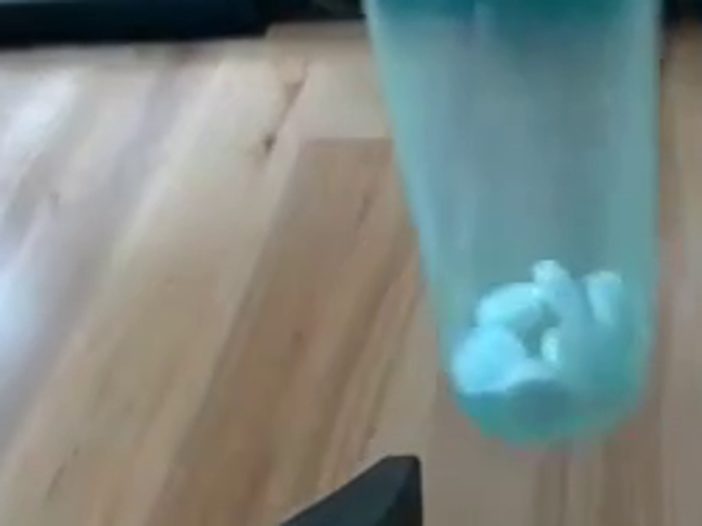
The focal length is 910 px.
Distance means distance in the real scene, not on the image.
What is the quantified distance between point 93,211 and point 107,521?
14.8 centimetres

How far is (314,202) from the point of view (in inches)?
14.13

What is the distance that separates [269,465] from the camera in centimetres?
27.7

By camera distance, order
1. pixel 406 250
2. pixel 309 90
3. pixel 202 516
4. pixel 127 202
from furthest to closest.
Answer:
pixel 309 90
pixel 127 202
pixel 406 250
pixel 202 516

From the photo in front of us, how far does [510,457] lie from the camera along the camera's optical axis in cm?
25.5

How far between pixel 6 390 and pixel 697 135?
0.261 metres

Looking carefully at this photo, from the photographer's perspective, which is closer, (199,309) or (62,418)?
(62,418)

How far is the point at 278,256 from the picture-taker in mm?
342

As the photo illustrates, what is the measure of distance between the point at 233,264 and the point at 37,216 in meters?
0.095

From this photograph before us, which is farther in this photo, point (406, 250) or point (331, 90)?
point (331, 90)

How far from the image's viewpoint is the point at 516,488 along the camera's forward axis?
9.77 inches

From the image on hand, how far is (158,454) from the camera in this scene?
291 millimetres

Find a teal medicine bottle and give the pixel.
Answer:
(513,169)

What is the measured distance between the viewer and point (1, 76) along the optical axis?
48.2cm

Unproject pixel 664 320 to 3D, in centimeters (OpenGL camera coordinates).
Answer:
(9.9, -1.8, -27.5)

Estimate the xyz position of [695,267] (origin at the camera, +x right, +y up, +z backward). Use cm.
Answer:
(11.4, -0.1, -28.7)

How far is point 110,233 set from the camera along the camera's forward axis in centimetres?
37.5

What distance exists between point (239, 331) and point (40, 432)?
6.9 cm
